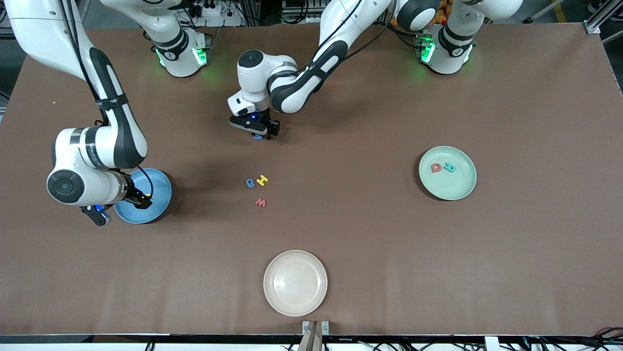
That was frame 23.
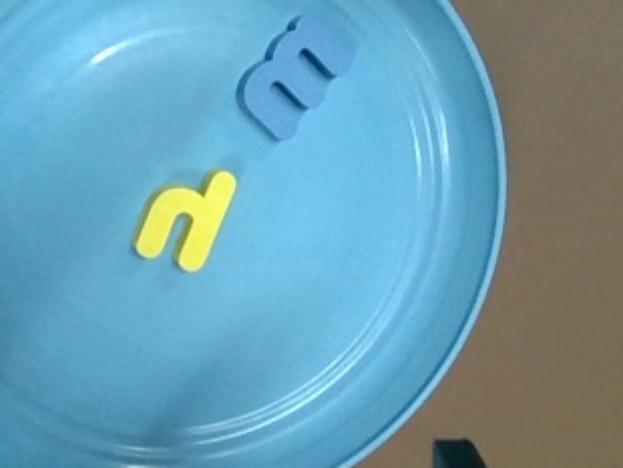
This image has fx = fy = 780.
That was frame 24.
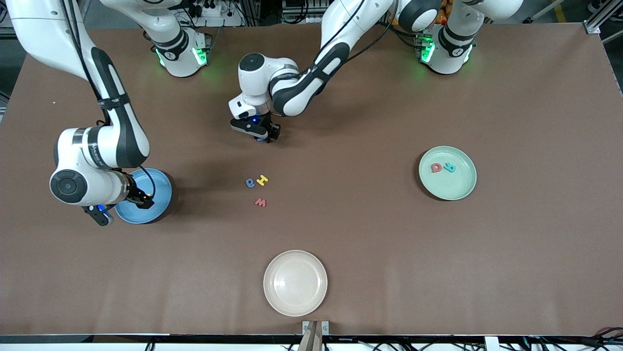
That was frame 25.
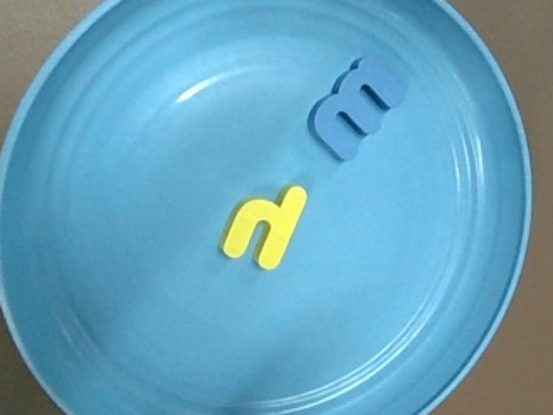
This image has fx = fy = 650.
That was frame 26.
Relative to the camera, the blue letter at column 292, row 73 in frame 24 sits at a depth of 24.0 centimeters.
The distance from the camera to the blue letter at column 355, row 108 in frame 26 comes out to 24.2 centimeters.
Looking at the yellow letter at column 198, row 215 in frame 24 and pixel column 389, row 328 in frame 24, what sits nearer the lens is the yellow letter at column 198, row 215 in frame 24.
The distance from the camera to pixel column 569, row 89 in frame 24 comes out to 29.1 centimeters.
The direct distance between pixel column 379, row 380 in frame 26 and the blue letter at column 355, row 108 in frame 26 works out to 11.3 centimeters.
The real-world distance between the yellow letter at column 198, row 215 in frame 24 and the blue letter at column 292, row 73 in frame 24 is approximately 5.3 centimeters.
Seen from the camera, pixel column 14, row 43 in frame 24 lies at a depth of 21.1 centimeters.
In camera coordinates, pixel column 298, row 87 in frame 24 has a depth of 24.2 centimeters.
